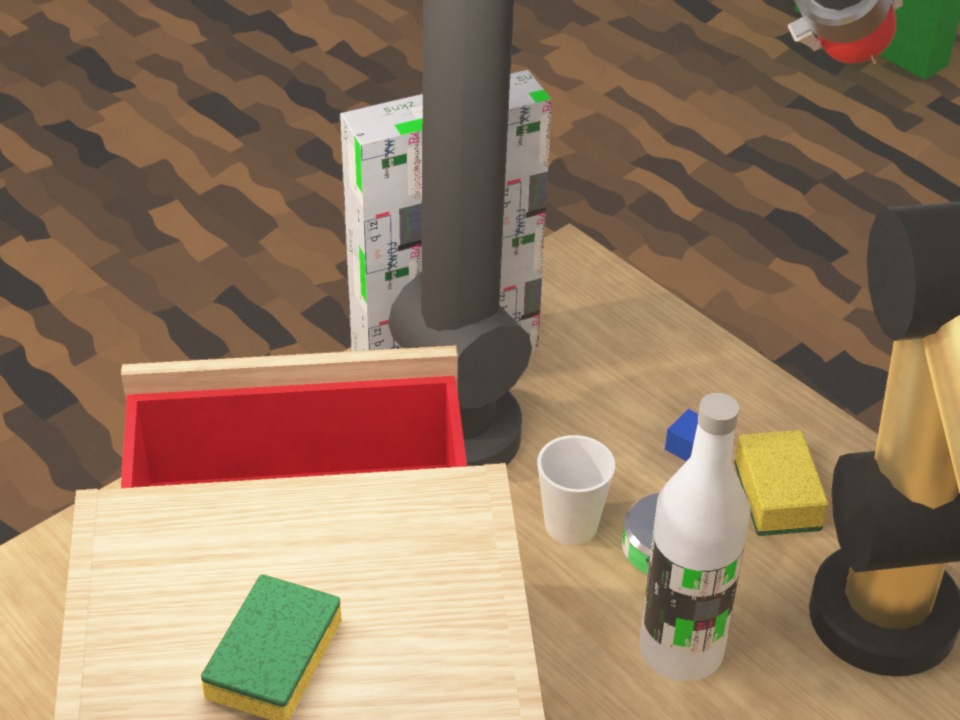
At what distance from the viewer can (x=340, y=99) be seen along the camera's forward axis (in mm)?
3476

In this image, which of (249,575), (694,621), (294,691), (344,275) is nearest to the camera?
(294,691)

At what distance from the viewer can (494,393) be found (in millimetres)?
1610

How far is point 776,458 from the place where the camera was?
1.640 m

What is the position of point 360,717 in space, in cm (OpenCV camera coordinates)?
(-7.8, 23.2, 111.0)

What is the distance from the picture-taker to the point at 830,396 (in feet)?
9.406

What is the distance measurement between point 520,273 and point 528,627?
0.617 meters

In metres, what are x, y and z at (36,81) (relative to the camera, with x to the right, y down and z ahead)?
(-0.909, -0.571, 3.506)

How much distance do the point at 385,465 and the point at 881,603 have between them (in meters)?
0.446

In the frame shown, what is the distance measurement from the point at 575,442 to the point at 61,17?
2451 mm

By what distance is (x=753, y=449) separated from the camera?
1.648 m

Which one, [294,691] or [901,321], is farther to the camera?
[901,321]

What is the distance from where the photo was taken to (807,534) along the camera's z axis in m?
1.623

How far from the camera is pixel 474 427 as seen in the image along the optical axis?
1651 mm

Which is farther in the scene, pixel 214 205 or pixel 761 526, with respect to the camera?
pixel 214 205

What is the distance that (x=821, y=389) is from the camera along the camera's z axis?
2.879m

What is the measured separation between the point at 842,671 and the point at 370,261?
1.883 feet
